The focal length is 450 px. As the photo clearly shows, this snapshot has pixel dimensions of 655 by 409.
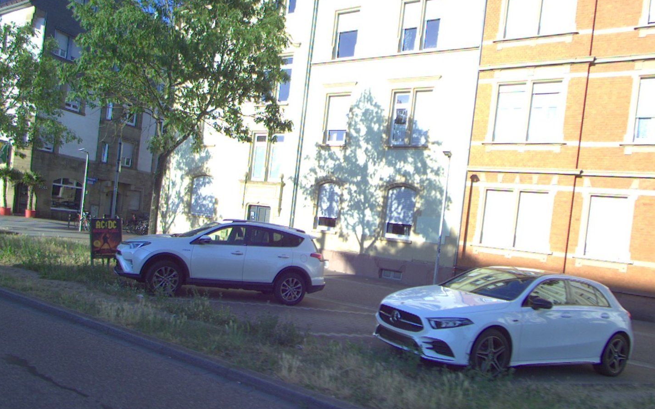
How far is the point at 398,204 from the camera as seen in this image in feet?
59.2

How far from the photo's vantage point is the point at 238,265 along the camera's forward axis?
9.26m

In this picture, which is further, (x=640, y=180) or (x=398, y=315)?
(x=640, y=180)

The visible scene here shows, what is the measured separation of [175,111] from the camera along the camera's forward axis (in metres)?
12.5

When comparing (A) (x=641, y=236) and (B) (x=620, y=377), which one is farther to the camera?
(A) (x=641, y=236)

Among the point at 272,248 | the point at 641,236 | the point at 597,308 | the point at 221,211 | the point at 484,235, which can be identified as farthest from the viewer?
the point at 221,211

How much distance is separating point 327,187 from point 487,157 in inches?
266

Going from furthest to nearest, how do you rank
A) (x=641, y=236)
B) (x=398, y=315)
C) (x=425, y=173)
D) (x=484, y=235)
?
(x=425, y=173) → (x=484, y=235) → (x=641, y=236) → (x=398, y=315)

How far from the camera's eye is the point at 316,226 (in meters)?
19.8

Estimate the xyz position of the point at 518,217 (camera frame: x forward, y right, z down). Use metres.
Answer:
(15.64, 6.58, 0.43)

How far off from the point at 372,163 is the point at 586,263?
8.37 meters

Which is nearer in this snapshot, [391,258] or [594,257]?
[594,257]

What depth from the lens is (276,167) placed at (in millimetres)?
21129

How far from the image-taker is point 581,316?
21.1 ft

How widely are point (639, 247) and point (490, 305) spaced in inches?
425

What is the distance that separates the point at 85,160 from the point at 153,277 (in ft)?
110

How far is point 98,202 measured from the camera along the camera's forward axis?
1509 inches

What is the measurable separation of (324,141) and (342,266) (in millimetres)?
5338

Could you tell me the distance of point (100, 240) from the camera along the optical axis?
33.6 ft

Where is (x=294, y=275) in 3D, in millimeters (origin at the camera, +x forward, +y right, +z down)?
(9793, -714, 1501)

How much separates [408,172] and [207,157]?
1090cm

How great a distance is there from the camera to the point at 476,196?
1623cm

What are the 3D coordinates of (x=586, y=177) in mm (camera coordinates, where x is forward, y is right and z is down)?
(14743, 8321, -838)
